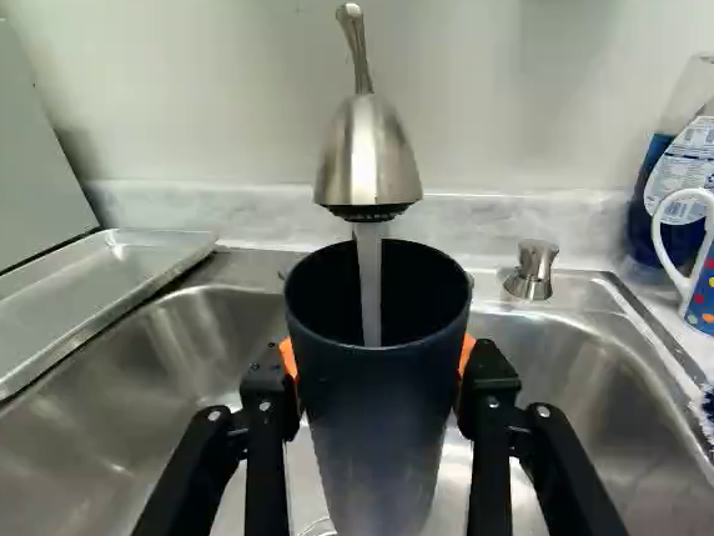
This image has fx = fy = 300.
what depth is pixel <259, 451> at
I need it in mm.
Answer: I'd estimate 104 mm.
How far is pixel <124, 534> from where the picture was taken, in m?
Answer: That's 0.327 m.
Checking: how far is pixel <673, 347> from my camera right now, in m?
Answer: It's roughly 0.246 m from the lens.
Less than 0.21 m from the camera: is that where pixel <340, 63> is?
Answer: No.
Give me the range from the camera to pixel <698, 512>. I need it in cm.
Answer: Around 16.0 cm.
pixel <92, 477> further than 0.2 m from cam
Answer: Yes.
